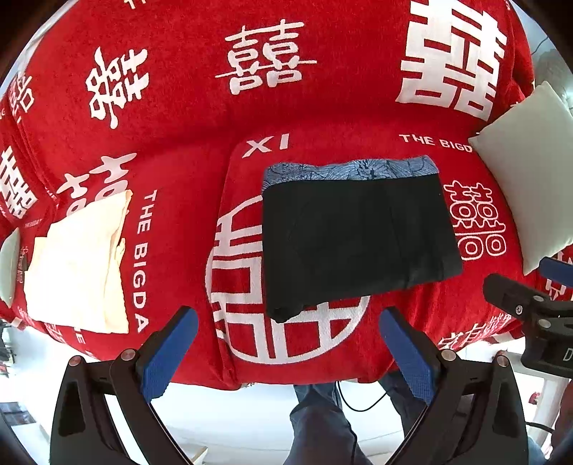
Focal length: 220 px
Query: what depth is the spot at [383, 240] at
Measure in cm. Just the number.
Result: 26.9
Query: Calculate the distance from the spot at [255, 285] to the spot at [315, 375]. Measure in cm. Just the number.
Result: 18.2
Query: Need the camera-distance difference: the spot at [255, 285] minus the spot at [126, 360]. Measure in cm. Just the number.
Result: 27.8
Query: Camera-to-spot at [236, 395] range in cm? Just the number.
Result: 78.4
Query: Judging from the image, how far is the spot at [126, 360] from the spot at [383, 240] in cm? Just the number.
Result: 28.5
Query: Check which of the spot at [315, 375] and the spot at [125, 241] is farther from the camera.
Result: spot at [125, 241]
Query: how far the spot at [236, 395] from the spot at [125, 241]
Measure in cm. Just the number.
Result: 79.2
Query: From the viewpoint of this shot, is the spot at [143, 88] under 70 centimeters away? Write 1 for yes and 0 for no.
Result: 1
